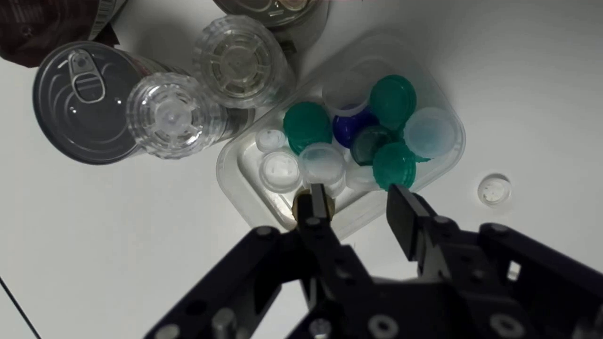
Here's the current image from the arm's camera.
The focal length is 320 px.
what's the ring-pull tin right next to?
It's next to a jar or grinder with a clear ridged top.
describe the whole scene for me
A white surface seen from above, with black gripper fingers reaching in from the bottom edge. Near the middle is a clear plastic container of round caps in green, blue, white and clear. Beside it are a ring-pull tin, a couple of clear-topped grinders or jars and a dark packet, and one small white cap lies off to the right.
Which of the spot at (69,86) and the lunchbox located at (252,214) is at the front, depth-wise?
The nearer one is the spot at (69,86).
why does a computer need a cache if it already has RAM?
Cache is much faster than RAM, so keeping often-used data there means the processor spends less time waiting.
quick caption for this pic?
A black robotic gripper hovers over a clear tub of bottle caps on a white surface, with a tin and some jars nearby.
